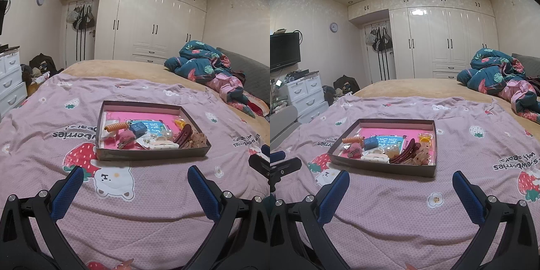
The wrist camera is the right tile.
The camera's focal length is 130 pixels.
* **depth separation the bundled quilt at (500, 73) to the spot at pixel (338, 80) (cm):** 125.2
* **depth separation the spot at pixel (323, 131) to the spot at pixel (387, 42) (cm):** 213.3
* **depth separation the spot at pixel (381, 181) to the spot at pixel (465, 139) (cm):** 10.1
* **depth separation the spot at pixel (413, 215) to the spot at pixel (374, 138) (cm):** 19.0
